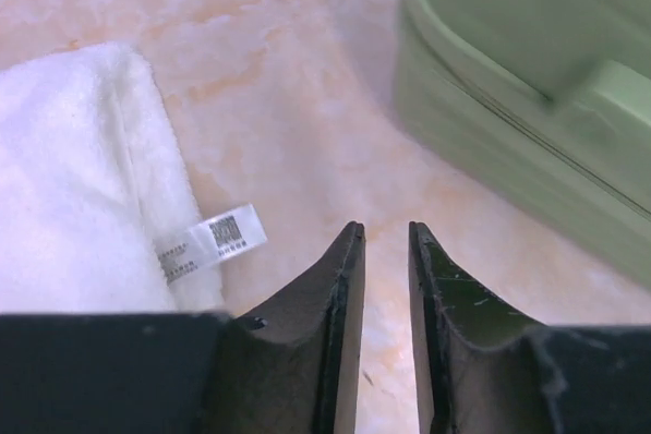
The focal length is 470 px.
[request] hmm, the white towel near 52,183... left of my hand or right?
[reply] left
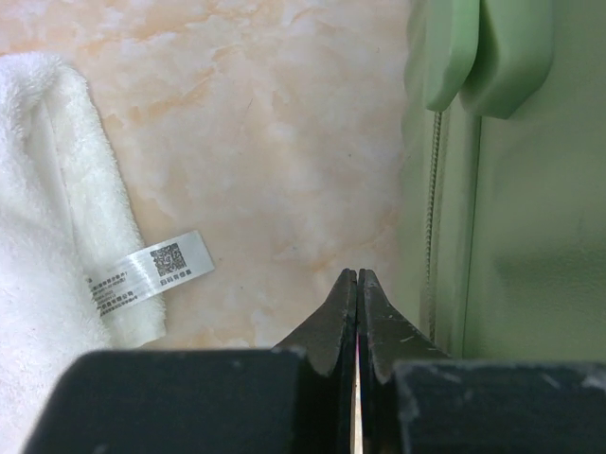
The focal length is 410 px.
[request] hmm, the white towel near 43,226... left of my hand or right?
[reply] left
